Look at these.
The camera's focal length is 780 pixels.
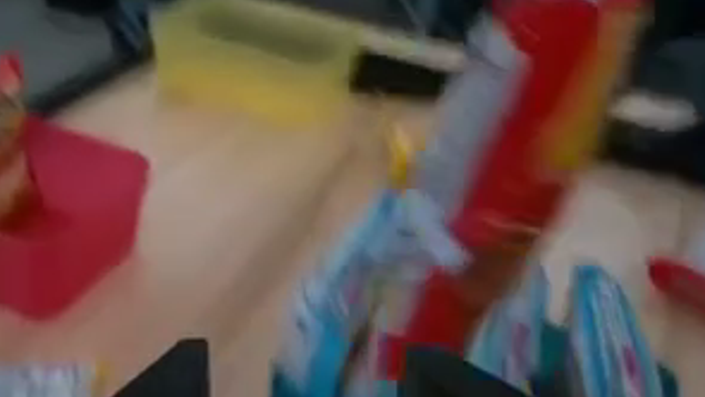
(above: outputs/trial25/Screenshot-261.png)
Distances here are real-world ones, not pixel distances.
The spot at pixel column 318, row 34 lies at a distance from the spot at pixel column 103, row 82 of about 219 millimeters.
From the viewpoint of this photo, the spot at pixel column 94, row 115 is 681 millimeters away.
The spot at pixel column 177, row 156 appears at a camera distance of 648 millimeters.
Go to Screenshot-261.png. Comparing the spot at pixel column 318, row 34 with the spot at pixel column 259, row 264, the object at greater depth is the spot at pixel column 318, row 34.
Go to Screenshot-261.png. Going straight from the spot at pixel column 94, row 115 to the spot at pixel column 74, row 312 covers 265 millimeters.
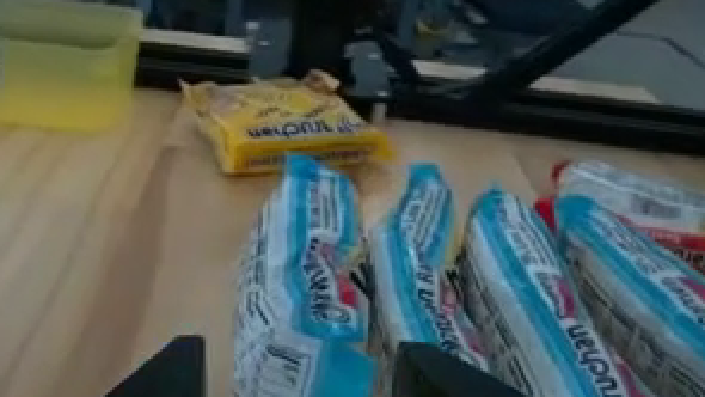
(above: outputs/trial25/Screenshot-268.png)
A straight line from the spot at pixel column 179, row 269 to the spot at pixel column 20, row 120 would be 223 millimeters long.
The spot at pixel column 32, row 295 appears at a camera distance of 381 millimeters.
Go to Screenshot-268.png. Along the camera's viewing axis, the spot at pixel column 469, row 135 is 691 millimeters out.
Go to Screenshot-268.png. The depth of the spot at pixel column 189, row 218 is 482 millimeters.
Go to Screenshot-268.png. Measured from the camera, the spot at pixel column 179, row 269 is 430 millimeters away.
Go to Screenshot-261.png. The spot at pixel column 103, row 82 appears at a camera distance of 739 millimeters.
